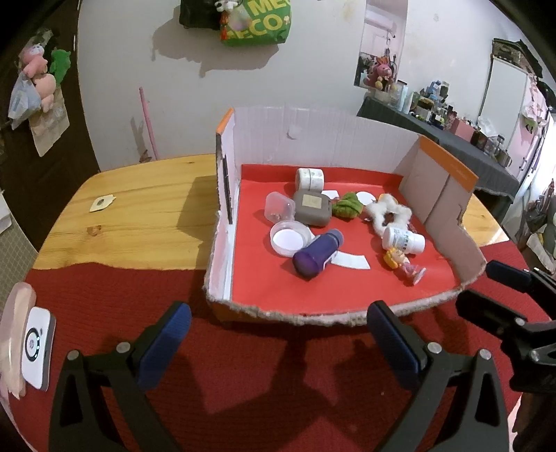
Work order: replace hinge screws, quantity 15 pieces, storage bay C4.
Q1. How far is the tape roll at (309, 178) from where the picture was taken in inches?
A1. 9.9 inches

Q2. Which one's further back, the cut-down cardboard box at (347, 136) or the point at (243, 364)?
A2. The cut-down cardboard box

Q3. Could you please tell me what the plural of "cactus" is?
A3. Cacti or cactuses

Q4. Guess how far the spot at pixel (400, 284) is from the lens. Use inches.
A4. 7.3 inches

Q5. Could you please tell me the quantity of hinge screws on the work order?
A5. 15 pieces

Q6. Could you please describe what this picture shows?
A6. An open, low-sided box lined in red holds an assortment of small objects on a wooden table partly covered in dark red, with black gripper parts in the foreground and a cluttered room behind.

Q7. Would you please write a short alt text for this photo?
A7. A robot gripper's view of a red-lined box of small items on a table.

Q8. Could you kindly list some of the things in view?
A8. Open box, small containers, dark blue object, table, black gripper parts

Q9. What depth does the camera see the white paper slip at (351, 260) at in inches?
A9. 8.1 inches

